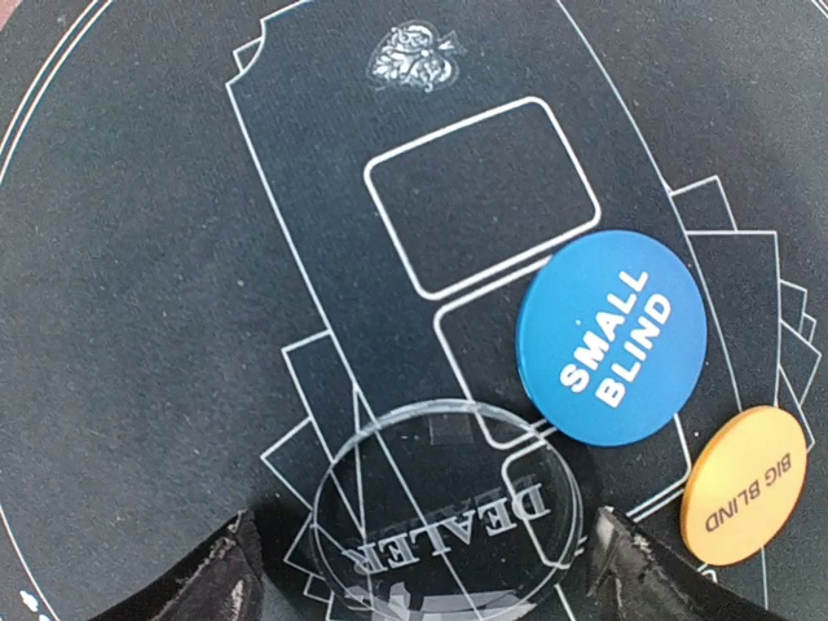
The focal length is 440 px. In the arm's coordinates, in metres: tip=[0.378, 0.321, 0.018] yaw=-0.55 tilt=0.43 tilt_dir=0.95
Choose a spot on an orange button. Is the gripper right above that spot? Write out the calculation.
Orange button: pixel (745, 481)
Where the gripper would land: (427, 539)
Error right in the image ≈ 0.089 m
Error up in the image ≈ 0.004 m
Image right, in the arm's axes = (cos(yaw), sin(yaw)) = (cos(-0.55), sin(-0.55)) = (0.853, -0.523)
Image up, in the arm's axes = (-sin(yaw), cos(yaw)) = (0.523, 0.853)
Move = error right × image right + error up × image up = 0.089 × (0.853, -0.523) + 0.004 × (0.523, 0.853) = (0.078, -0.043) m
Goal = tip + move = (0.378, 0.321) + (0.078, -0.043) = (0.456, 0.278) m
Distance to move = √(0.078² + (-0.043)²) = 0.089 m
Lined up (within 0.02 m)? 0.089 ≥ 0.02, so no
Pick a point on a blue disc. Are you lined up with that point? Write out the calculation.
Blue disc: pixel (611, 322)
Where the gripper would land: (427, 539)
Error right in the image ≈ 0.042 m
Error up in the image ≈ 0.050 m
Image right, in the arm's axes = (cos(yaw), sin(yaw)) = (cos(-0.55), sin(-0.55)) = (0.853, -0.523)
Image up, in the arm's axes = (-sin(yaw), cos(yaw)) = (0.523, 0.853)
Move = error right × image right + error up × image up = 0.042 × (0.853, -0.523) + 0.050 × (0.523, 0.853) = (0.062, 0.021) m
Goal = tip + move = (0.378, 0.321) + (0.062, 0.021) = (0.440, 0.342) m
Distance to move = √(0.062² + 0.021²) = 0.065 m
Lined up (within 0.02 m)? 0.065 ≥ 0.02, so no
